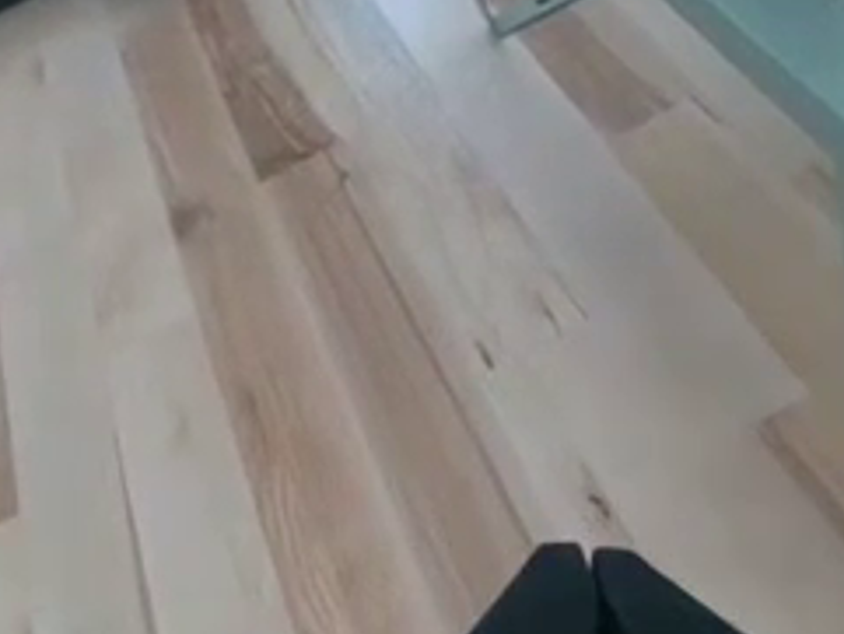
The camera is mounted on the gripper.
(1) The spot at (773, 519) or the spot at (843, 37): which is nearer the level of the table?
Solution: The spot at (773, 519).
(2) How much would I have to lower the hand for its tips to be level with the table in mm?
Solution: 190mm.
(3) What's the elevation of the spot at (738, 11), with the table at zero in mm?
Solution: 149mm.
